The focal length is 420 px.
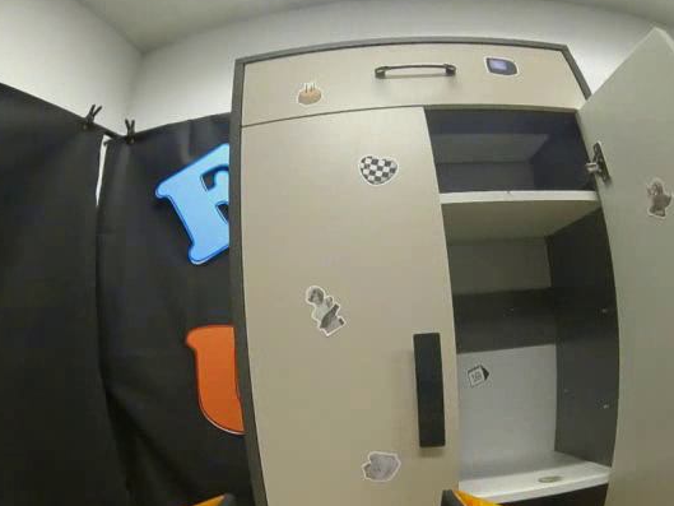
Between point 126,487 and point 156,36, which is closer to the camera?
point 126,487

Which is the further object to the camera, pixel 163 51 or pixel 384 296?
pixel 163 51

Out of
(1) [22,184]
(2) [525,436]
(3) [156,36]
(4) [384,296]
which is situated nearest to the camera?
(4) [384,296]

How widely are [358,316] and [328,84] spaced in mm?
286

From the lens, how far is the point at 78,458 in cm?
74.9

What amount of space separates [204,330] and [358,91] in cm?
78.1

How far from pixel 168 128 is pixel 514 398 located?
121.5 cm

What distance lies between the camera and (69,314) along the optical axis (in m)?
0.890

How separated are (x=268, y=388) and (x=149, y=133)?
111.2 centimetres

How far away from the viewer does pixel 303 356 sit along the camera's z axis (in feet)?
1.178

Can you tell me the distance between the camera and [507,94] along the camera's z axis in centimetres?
41.9

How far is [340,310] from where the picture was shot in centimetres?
36.5

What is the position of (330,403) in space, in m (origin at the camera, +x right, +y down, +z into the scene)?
(-0.006, 0.156, 0.350)

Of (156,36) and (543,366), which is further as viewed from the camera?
(156,36)

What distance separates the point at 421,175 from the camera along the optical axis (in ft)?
1.262

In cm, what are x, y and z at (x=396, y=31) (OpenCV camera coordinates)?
(26.8, -123.3, 168.9)

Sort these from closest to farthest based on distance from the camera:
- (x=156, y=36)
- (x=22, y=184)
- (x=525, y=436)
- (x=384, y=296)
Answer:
(x=384, y=296) < (x=525, y=436) < (x=22, y=184) < (x=156, y=36)

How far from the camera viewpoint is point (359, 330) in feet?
1.184

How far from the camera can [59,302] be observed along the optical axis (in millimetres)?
869

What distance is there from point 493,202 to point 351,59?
0.247m

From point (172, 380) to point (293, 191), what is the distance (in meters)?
0.804

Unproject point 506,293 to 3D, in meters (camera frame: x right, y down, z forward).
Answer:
(0.278, 0.068, 0.627)

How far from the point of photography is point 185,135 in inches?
44.02
